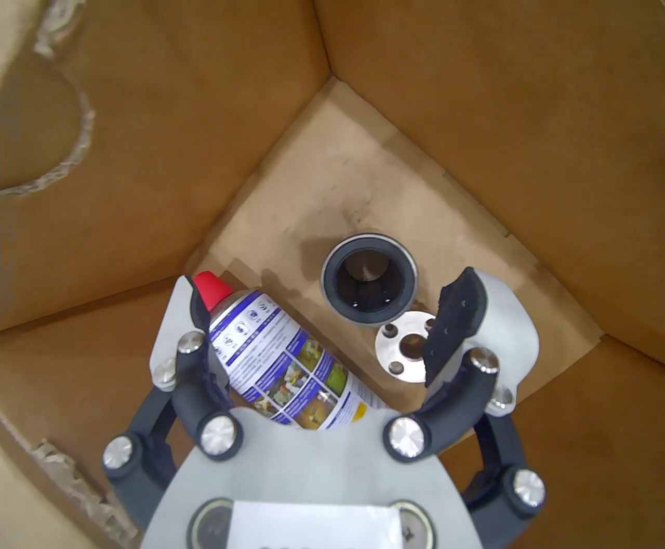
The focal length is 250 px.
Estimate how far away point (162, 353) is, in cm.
8.2
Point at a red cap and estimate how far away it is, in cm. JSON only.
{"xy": [213, 290], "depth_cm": 17.8}
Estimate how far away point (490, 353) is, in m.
0.065
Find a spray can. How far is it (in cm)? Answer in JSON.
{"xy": [273, 363], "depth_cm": 15.8}
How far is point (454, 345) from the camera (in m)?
0.075
